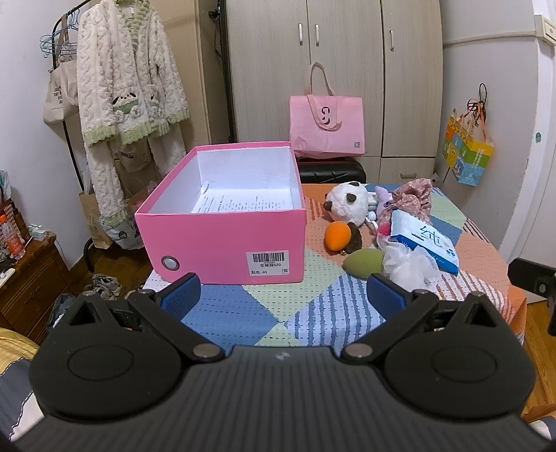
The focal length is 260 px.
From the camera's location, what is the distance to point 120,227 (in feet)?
3.659

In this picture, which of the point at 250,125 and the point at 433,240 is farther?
the point at 250,125

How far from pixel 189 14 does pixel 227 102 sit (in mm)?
538

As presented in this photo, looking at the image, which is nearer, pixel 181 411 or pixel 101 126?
pixel 181 411

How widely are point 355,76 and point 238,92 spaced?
0.527 metres

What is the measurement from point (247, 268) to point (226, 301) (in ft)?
0.164

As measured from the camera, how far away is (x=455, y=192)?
1.054 metres

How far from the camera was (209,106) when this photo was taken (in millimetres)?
1202

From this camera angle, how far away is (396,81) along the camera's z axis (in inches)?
40.04

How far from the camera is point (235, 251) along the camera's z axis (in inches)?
11.67

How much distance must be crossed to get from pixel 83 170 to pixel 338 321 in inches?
60.42

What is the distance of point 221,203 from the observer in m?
0.517

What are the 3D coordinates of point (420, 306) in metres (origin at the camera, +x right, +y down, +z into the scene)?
(0.051, 0.033, 0.081)

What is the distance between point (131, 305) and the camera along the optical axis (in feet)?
0.262

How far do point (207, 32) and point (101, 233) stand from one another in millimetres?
1223

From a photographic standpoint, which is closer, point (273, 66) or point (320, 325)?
point (320, 325)

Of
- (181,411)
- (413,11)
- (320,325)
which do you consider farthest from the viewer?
(413,11)

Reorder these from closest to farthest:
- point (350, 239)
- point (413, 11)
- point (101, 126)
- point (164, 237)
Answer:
point (164, 237)
point (350, 239)
point (101, 126)
point (413, 11)

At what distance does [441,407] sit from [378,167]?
4.341 ft

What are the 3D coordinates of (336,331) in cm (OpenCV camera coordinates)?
(6.0, 12.7, 25.8)

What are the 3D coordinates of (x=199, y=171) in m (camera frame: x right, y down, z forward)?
(-0.176, -0.095, 0.539)

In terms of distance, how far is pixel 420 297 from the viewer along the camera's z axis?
8.9 centimetres

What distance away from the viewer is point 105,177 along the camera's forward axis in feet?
2.646
